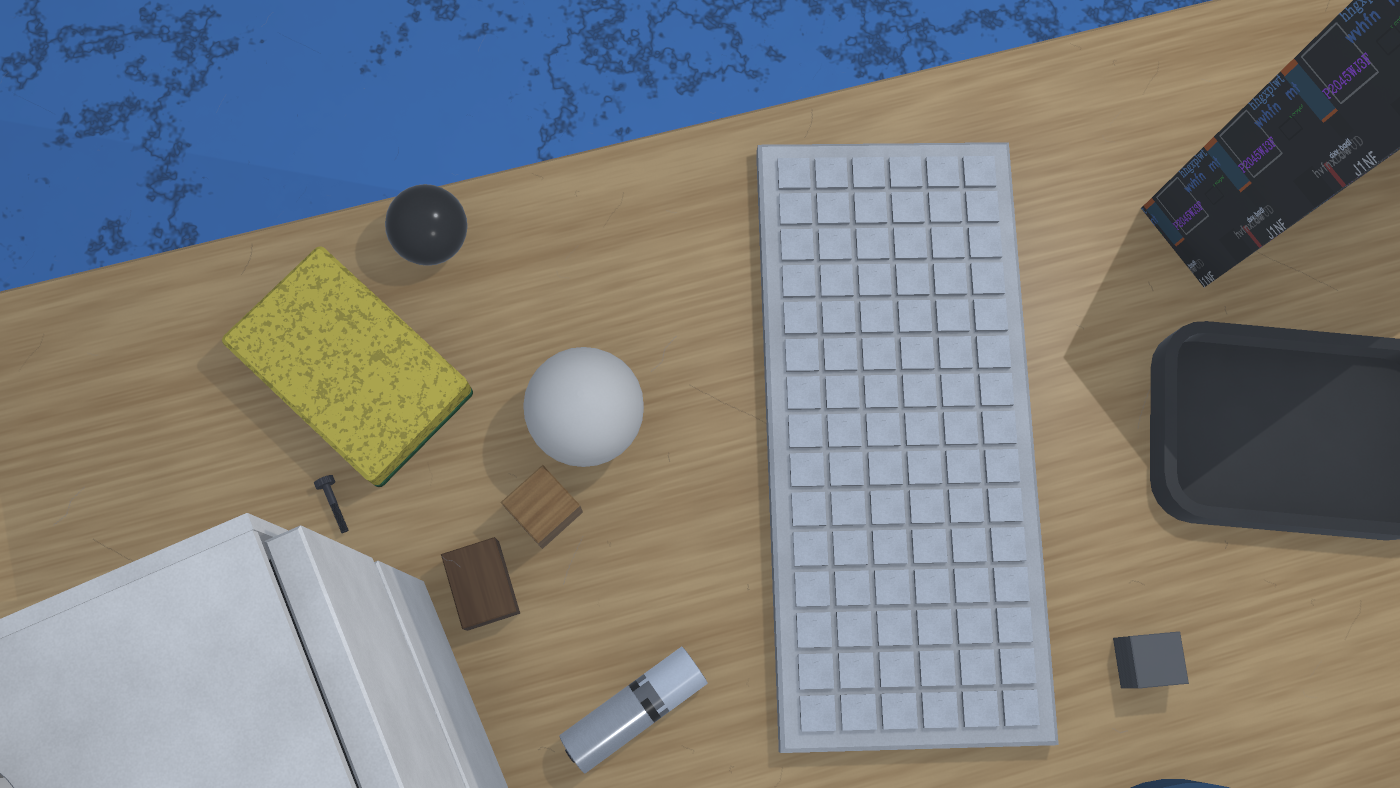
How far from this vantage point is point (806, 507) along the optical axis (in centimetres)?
62.3

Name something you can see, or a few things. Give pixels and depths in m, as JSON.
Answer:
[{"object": "ball", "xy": [426, 224], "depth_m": 0.625}, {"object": "block", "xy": [542, 506], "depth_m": 0.610}]

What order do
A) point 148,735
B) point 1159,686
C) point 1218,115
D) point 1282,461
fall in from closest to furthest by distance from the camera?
point 148,735 < point 1159,686 < point 1282,461 < point 1218,115

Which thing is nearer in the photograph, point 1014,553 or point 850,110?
point 1014,553

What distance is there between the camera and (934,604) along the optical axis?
2.029 ft

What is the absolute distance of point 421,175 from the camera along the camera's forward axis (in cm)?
153.1

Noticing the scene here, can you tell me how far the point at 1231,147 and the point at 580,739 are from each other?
39.7 centimetres

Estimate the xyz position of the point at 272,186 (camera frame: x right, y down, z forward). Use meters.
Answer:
(-0.499, -0.242, 1.521)

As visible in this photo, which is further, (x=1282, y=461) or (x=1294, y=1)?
(x=1294, y=1)

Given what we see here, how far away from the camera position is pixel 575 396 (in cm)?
59.1

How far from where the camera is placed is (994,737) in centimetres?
60.6

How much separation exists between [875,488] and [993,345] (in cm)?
9.3

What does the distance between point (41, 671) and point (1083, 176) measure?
0.533m

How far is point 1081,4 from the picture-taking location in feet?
5.281

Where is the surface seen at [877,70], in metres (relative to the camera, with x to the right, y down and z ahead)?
(0.215, -0.392, 1.581)

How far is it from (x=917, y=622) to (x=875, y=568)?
0.032m

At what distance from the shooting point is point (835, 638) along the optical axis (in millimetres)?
613

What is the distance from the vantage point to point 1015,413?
2.100 feet
